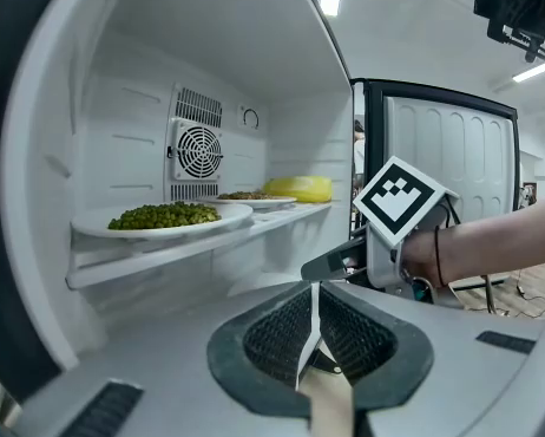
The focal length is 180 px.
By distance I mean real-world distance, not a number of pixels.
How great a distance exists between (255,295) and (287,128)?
36.0cm

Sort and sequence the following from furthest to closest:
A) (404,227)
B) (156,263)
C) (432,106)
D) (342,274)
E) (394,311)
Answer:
(432,106)
(342,274)
(404,227)
(156,263)
(394,311)

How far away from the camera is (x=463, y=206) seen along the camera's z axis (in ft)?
0.777

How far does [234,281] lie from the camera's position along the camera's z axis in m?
0.372

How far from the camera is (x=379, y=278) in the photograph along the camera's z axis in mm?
133

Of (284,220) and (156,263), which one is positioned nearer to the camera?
(156,263)

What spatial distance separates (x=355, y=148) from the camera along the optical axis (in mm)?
297

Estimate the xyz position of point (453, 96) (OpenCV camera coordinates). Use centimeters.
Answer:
(35.7, -24.2, 18.9)

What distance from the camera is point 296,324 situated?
9.5 centimetres

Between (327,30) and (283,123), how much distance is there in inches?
8.87

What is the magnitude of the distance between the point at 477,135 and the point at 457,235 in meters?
0.332

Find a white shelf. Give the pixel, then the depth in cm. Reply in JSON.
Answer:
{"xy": [177, 252], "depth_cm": 10.7}

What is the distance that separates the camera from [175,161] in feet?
0.802

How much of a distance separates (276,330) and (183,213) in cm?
10.5

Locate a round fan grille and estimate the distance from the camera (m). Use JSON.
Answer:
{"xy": [196, 148], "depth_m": 0.262}

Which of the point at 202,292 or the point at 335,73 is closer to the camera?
the point at 335,73

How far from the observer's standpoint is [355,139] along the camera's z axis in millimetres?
294

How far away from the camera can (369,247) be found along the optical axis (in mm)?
143

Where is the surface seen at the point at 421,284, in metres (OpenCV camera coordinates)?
(0.128, 0.065, 0.122)
